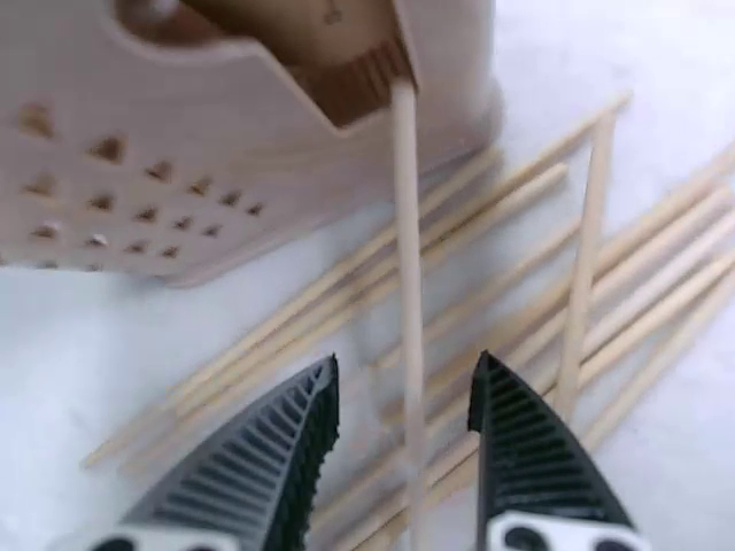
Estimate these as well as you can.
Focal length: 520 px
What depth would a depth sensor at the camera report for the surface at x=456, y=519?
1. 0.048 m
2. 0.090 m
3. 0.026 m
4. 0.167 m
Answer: 4
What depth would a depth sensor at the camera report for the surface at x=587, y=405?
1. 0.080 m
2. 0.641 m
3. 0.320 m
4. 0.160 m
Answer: 4
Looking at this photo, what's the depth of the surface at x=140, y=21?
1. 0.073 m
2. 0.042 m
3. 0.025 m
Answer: 1
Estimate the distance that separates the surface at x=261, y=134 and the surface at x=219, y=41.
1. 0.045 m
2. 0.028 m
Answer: 2
